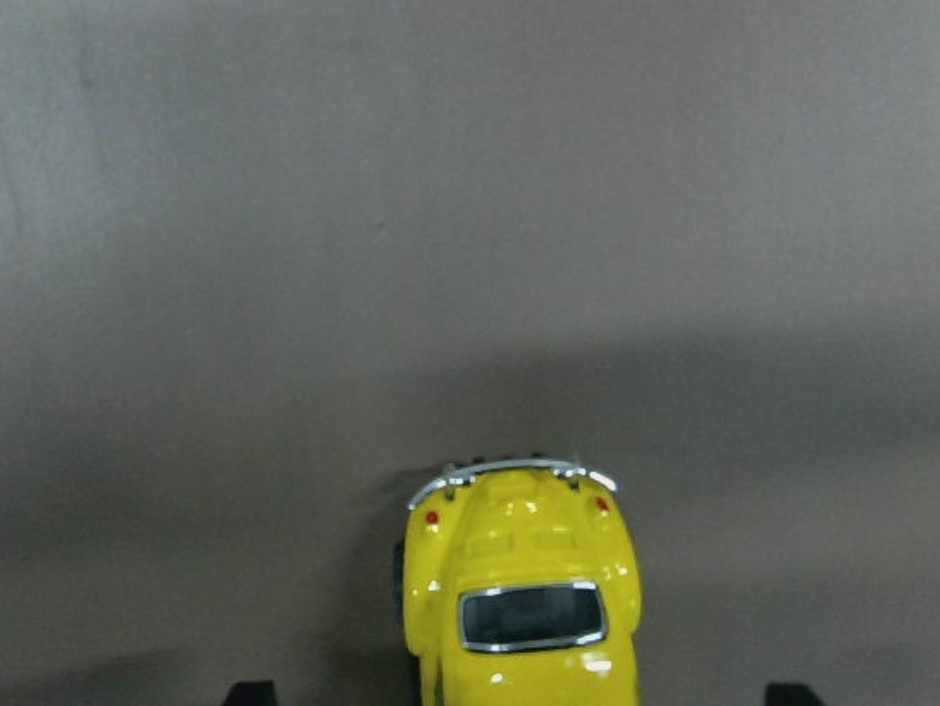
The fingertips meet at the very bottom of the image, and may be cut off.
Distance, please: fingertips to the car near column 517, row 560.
approx 3.3 centimetres
